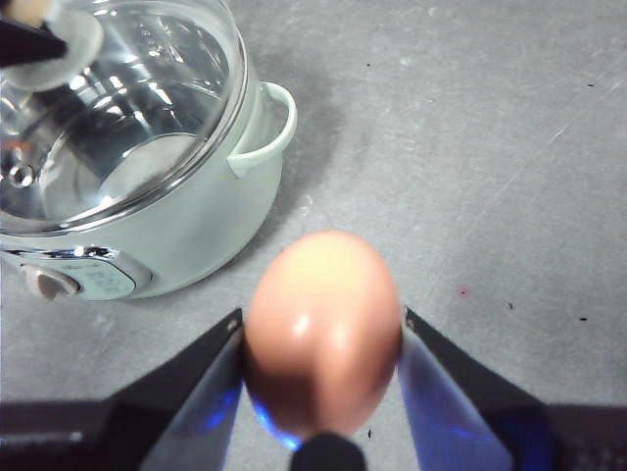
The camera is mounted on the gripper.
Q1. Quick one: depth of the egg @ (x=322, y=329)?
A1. 10.0 centimetres from the camera.

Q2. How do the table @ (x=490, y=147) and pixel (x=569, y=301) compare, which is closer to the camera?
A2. Pixel (x=569, y=301) is closer to the camera.

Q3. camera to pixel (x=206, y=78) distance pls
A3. I'd estimate 39.1 centimetres.

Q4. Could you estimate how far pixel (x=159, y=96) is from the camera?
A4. Estimated at 41.5 centimetres.

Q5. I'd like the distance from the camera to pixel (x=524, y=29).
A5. 48.9 centimetres or so.

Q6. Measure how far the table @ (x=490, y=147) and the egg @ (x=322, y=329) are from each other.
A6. ~37.7 centimetres

